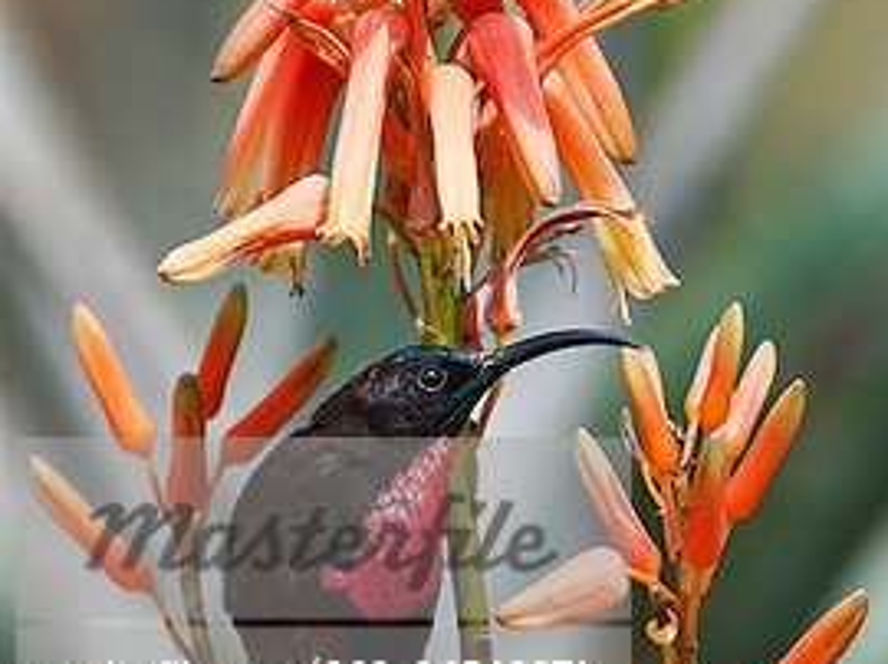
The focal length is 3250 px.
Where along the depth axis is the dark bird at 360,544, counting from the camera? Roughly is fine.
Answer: Approximately 22 inches.
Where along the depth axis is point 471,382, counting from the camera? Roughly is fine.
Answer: Approximately 22 inches.
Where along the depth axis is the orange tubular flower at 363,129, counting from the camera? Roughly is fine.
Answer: Approximately 21 inches.
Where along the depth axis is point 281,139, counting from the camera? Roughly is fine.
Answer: Approximately 23 inches.
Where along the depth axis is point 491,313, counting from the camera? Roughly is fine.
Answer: Approximately 22 inches.
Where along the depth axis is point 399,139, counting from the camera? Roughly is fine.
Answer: Approximately 22 inches.
